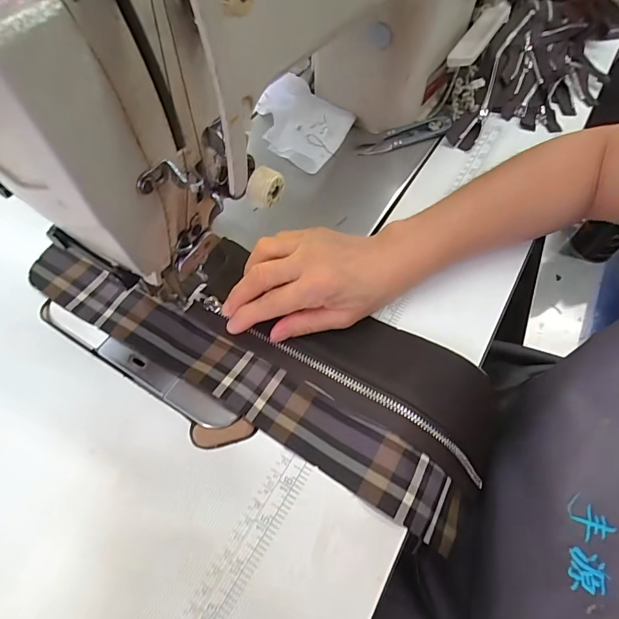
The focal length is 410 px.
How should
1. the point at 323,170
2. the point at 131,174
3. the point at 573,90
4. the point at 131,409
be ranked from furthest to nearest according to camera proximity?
the point at 573,90 > the point at 323,170 > the point at 131,409 > the point at 131,174

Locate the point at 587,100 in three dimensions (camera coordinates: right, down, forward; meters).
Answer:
(0.315, -0.237, 0.467)

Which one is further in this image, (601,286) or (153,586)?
(601,286)

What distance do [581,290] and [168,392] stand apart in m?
0.711

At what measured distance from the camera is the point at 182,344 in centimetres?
30.0

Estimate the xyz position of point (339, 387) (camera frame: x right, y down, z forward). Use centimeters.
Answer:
(2.0, 5.3, 28.2)

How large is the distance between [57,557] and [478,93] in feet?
1.713

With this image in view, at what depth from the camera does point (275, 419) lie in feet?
0.909

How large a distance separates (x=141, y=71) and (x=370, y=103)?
31.3 centimetres

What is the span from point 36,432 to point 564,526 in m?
0.309

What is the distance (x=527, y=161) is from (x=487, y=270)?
94mm

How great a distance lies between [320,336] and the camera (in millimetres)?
301

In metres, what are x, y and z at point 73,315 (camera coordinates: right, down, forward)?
(-0.179, 0.004, 0.312)

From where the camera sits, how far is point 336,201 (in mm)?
411

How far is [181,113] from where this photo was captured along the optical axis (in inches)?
6.57

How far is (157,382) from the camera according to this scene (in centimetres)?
28.8

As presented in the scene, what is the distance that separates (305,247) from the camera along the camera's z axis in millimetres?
286

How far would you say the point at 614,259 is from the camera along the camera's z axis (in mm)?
677

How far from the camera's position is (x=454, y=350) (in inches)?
11.54

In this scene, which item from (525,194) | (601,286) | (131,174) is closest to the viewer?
(131,174)

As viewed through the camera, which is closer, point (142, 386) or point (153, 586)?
point (153, 586)

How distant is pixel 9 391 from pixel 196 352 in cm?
12.6

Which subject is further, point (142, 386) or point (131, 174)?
point (142, 386)
